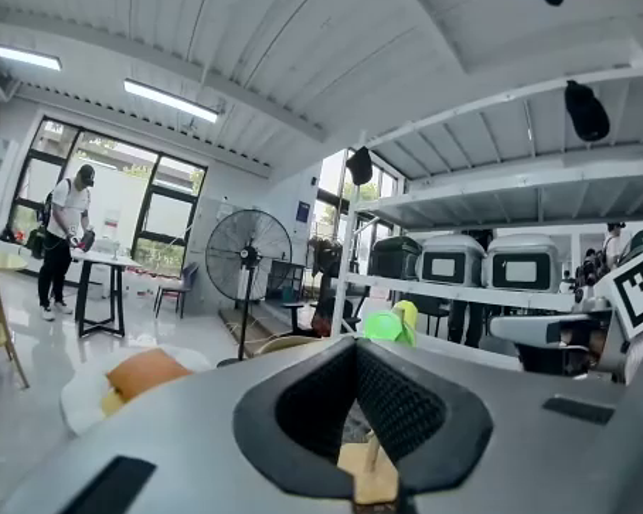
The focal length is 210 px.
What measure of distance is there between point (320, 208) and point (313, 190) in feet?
1.609

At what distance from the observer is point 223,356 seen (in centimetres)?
201.2

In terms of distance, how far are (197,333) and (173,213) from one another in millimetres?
2311

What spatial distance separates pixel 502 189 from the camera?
601mm

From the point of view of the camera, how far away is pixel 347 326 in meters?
1.265

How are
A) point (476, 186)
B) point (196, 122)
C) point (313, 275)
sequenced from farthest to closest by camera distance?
point (313, 275) > point (196, 122) > point (476, 186)

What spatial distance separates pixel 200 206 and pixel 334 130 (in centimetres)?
237.5

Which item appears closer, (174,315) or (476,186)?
(476,186)

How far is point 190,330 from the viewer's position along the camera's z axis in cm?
244.9

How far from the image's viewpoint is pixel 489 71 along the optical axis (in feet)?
3.269

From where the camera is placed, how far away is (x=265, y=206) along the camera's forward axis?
4.186 m

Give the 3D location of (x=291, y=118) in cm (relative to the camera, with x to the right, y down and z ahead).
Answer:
(-42.2, -172.3, 236.4)

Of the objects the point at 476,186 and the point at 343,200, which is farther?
the point at 343,200

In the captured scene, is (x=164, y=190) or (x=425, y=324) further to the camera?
(x=164, y=190)

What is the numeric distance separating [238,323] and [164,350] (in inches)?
66.74

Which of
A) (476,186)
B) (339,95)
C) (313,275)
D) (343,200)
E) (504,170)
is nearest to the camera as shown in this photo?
(476,186)

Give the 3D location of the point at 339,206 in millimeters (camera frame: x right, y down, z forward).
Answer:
(449, -1331, 5439)

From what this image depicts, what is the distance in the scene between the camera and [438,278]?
929 millimetres

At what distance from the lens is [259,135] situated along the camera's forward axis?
3.040 meters

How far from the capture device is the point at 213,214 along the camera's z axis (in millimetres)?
3308

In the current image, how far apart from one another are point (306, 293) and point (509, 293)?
13.872 ft

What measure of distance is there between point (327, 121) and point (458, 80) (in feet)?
5.540

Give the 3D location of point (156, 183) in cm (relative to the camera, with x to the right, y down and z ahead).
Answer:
(-297.7, -123.0, 325.9)
